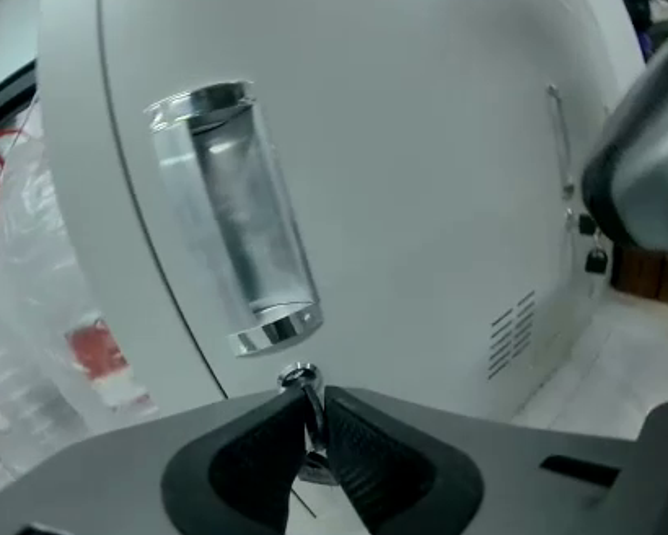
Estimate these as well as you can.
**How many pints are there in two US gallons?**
There are 16 pints in two US gallons.

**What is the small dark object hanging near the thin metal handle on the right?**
A padlock.

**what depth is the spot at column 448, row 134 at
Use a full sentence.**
In this image, the depth of the spot at column 448, row 134 is roughly 126 mm.

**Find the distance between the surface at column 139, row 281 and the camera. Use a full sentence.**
The surface at column 139, row 281 lies at roughly 91 mm from the camera.

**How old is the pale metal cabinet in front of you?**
I can't tell its age from the photo.

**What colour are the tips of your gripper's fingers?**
Black.

